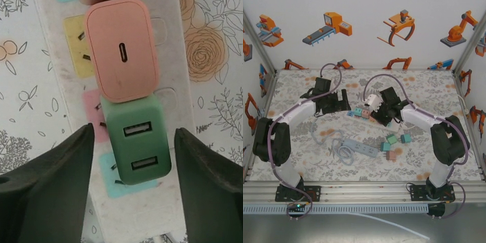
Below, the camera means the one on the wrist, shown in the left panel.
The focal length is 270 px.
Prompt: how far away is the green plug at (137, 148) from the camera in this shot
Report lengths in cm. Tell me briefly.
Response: Maybe 12.3 centimeters.

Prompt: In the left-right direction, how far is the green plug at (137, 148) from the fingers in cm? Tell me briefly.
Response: 0.2 centimeters to the right, approximately.

